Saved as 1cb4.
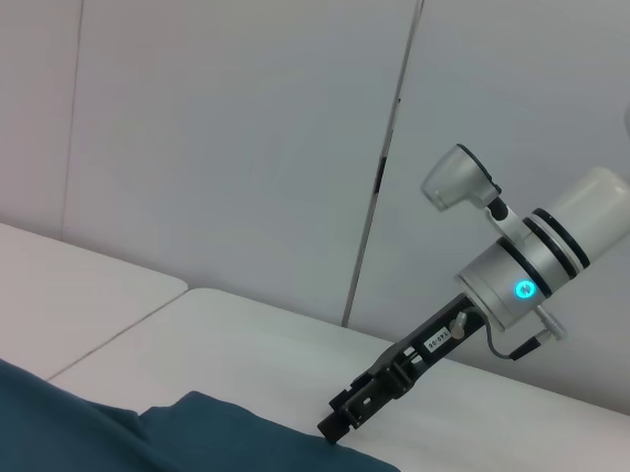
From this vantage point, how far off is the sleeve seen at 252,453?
approx. 514mm
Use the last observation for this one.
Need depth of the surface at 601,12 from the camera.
approx. 645mm
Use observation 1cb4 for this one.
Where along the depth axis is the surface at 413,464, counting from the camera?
approx. 552mm
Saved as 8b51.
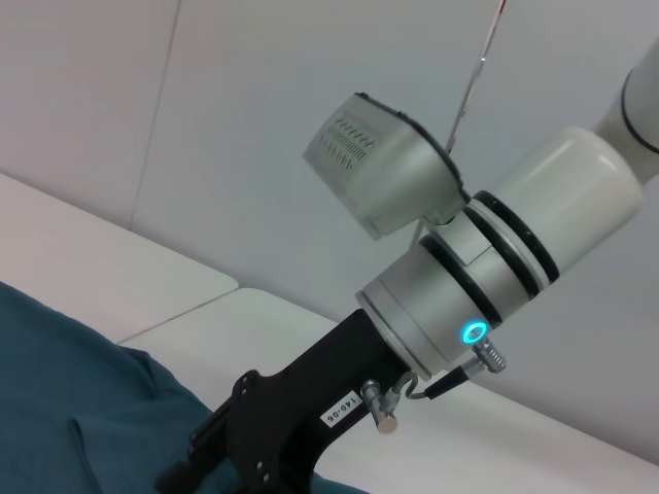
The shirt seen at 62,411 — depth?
approx. 463mm
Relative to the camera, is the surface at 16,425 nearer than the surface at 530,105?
yep
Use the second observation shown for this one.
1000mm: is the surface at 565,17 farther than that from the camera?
nope
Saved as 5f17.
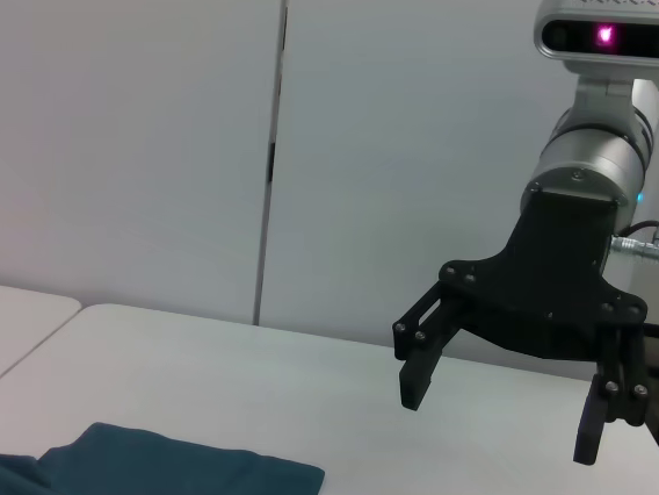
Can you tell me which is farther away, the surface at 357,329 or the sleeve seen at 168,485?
the surface at 357,329
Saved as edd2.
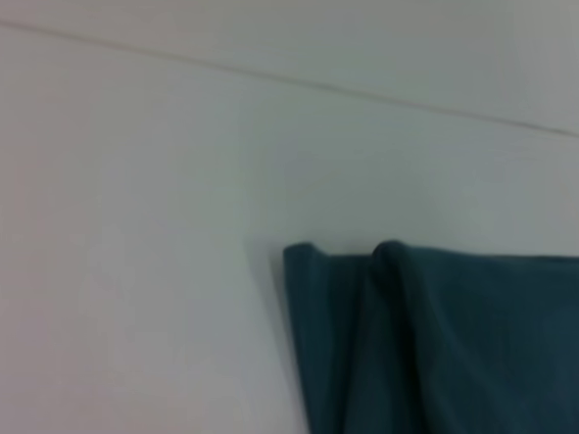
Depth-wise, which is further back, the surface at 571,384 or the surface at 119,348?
the surface at 571,384
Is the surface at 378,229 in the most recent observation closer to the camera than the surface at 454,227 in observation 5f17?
yep
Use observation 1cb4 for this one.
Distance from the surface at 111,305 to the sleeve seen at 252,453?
approx. 287mm
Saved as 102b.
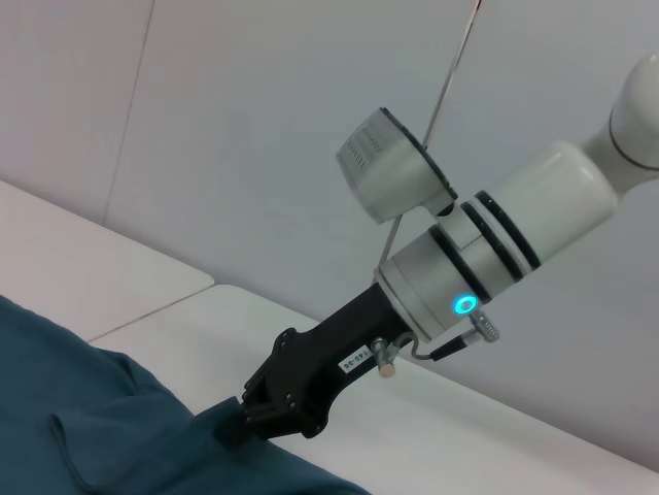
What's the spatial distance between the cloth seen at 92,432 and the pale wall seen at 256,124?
approx. 447mm
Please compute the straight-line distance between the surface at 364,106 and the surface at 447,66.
approx. 102mm
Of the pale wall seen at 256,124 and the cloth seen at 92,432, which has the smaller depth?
the cloth
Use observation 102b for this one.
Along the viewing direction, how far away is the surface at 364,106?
approx. 733mm
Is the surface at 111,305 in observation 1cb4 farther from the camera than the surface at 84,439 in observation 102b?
yep
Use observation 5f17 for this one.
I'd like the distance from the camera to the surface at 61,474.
approx. 492mm
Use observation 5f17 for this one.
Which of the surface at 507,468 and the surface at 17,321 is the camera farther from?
the surface at 17,321
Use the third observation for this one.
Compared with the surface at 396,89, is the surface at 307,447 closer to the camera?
yep
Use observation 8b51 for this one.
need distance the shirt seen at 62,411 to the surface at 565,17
approx. 598mm
